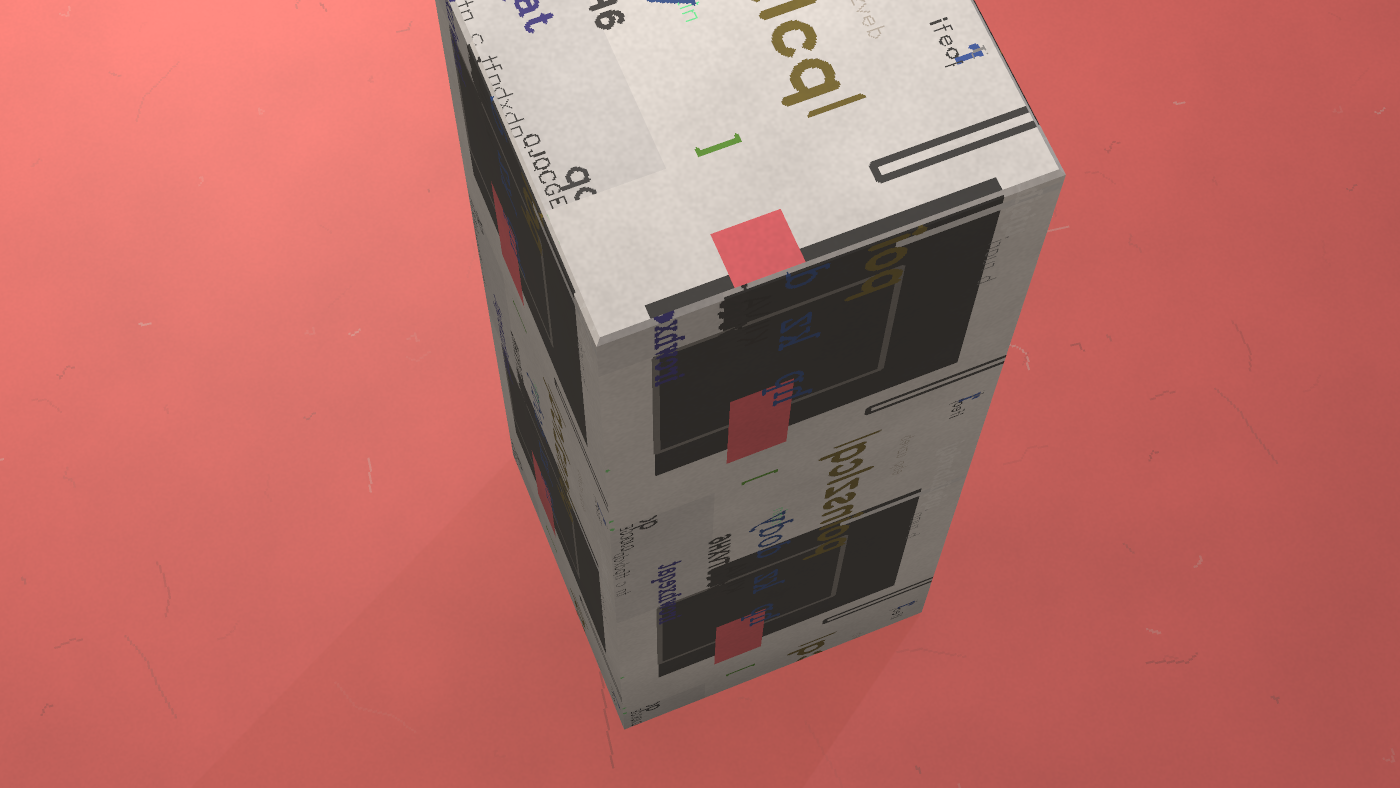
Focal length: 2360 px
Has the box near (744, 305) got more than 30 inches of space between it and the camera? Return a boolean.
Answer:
False
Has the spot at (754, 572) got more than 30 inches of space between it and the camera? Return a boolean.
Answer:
False
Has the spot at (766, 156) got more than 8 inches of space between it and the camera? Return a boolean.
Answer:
True
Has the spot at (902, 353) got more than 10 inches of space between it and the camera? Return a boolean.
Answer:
True
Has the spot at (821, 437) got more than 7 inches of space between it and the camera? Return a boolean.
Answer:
True
